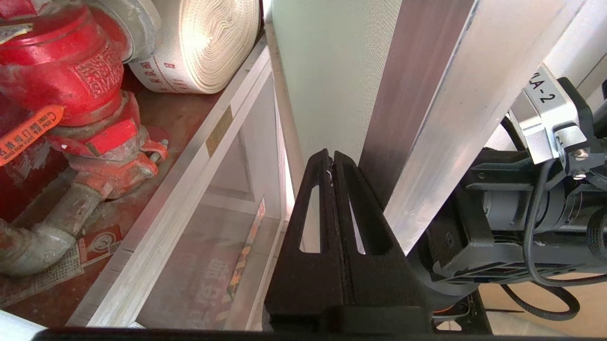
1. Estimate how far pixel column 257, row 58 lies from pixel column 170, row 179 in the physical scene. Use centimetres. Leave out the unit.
36.1
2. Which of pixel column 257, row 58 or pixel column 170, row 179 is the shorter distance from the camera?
pixel column 170, row 179
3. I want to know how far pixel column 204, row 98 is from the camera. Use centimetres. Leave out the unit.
55.4
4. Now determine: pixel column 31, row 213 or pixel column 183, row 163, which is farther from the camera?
pixel column 183, row 163
